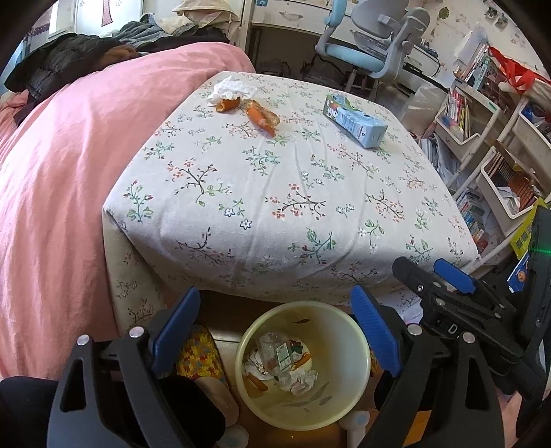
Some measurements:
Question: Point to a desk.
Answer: x=293, y=192

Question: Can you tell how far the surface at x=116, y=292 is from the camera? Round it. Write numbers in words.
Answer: Eighteen centimetres

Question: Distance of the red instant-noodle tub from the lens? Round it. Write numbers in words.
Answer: Not found

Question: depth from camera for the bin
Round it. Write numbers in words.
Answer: Forty-six centimetres

